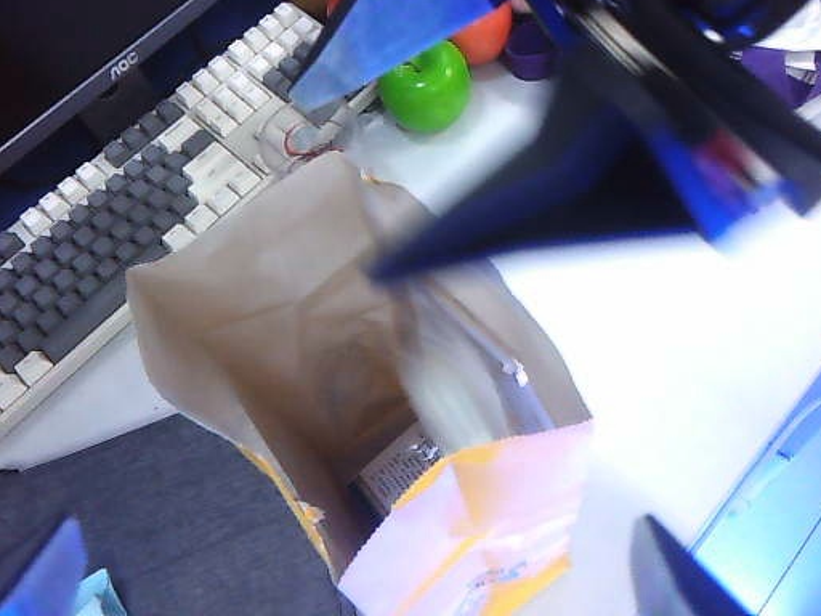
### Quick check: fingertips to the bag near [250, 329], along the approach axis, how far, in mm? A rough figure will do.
212 millimetres

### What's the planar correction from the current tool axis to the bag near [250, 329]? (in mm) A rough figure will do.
73 millimetres left / 126 millimetres down

